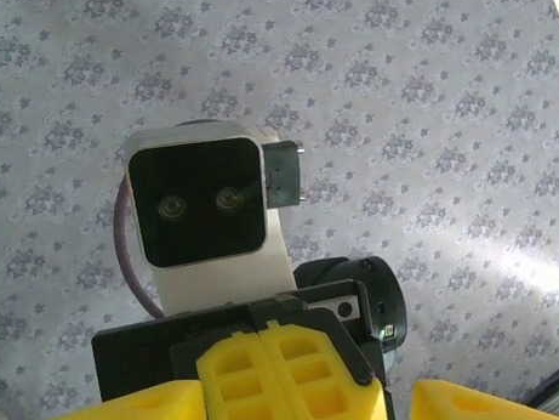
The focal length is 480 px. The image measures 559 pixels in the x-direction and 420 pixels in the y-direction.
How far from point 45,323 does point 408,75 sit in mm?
611

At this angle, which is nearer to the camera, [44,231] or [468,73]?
[44,231]

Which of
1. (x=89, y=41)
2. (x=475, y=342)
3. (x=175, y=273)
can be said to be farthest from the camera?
(x=475, y=342)

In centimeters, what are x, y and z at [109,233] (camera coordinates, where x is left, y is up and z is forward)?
(22.6, -3.2, 64.3)

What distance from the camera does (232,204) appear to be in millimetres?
161

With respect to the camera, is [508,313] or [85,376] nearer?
[85,376]

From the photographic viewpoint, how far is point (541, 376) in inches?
30.81

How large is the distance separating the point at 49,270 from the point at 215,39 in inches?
14.78

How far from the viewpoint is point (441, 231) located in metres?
0.726

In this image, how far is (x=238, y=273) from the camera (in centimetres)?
17.6

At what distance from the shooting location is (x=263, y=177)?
0.529ft

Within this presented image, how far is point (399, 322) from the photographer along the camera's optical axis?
0.850ft

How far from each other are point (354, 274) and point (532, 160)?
60.5 centimetres

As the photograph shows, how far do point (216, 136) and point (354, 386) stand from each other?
8.6cm

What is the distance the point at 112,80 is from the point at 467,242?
1.858 feet

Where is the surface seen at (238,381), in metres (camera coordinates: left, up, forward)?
(0.011, -0.046, 0.125)

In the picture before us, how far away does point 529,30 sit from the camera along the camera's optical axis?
72.0cm

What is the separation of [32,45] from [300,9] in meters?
0.348

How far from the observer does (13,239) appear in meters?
0.624

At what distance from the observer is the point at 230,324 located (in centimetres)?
16.3

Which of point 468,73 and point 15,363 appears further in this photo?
point 468,73

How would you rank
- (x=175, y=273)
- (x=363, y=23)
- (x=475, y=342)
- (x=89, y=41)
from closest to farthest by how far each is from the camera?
(x=175, y=273)
(x=89, y=41)
(x=363, y=23)
(x=475, y=342)

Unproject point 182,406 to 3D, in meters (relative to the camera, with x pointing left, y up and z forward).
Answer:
(0.016, -0.032, 0.078)
